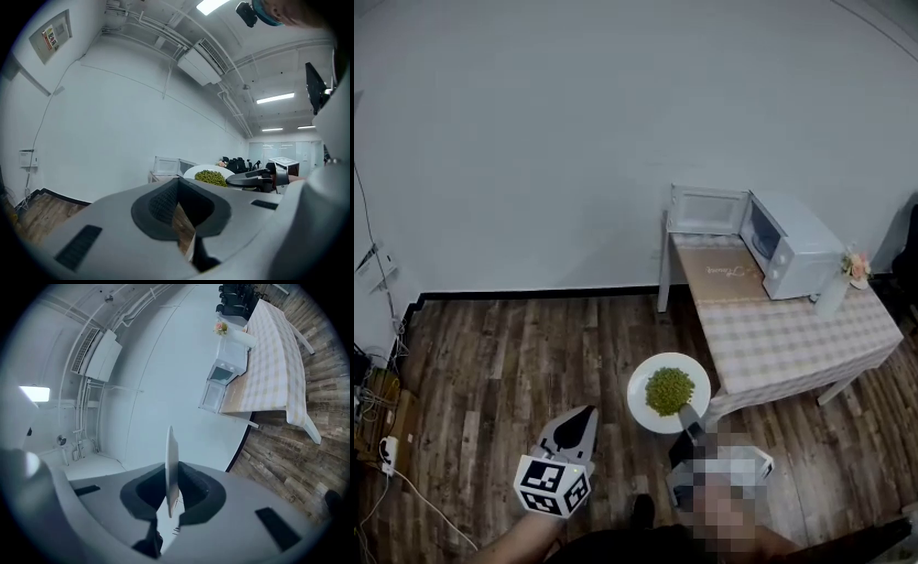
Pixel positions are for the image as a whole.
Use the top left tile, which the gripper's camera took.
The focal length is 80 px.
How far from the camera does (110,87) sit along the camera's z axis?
0.926m

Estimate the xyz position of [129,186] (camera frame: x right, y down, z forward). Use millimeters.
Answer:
(-723, 745, 1057)

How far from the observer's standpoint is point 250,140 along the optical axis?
4.617 meters

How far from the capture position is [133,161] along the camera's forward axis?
112.6 cm

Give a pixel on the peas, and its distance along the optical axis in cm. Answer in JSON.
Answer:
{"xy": [210, 177], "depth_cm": 19.5}

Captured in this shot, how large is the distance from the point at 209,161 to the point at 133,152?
194.8 cm

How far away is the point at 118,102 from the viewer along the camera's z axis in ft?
3.335

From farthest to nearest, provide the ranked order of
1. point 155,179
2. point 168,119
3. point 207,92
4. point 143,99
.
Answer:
point 207,92, point 168,119, point 143,99, point 155,179

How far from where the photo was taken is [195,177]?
0.678 feet

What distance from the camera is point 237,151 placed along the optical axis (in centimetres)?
378.4

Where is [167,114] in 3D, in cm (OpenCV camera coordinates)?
(-16.6, -43.7, 148.7)

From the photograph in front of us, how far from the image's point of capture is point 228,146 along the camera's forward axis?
9.853 feet

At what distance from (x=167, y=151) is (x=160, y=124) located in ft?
1.598

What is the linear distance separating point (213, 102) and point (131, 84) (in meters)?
2.412

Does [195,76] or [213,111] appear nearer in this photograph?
[195,76]

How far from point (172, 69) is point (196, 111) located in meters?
1.173

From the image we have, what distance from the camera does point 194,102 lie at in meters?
1.919

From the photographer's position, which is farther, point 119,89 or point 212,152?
point 212,152
